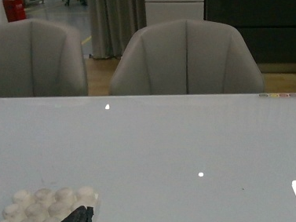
Estimate depth: the point at (x=148, y=30). Tell me briefly. Maybe 1021mm.
Which lies at a shorter distance from the camera: the point at (x=189, y=27) or the point at (x=188, y=217)? Tell me briefly. Going with the point at (x=188, y=217).
In this picture, how far from the camera is the point at (x=255, y=93)? Tell me briefly. Roughly 871mm.
How far off is the point at (x=127, y=90) from whoever took this picture? Tell me briefly. Roughly 968mm from the viewpoint.
Which of the point at (x=266, y=138) and the point at (x=151, y=217) is the camera farther from? Tell me briefly. Probably the point at (x=266, y=138).
What's the length of the vector from the point at (x=255, y=93) to the point at (x=189, y=27)? Tell me briefly. It comes to 311mm.
Say how far the point at (x=148, y=30) is from the point at (x=266, y=138). Tell me briefly. 546mm or so.
what is distance between the point at (x=151, y=217) and the point at (x=127, y=90)
Tell me briefly. About 557mm.
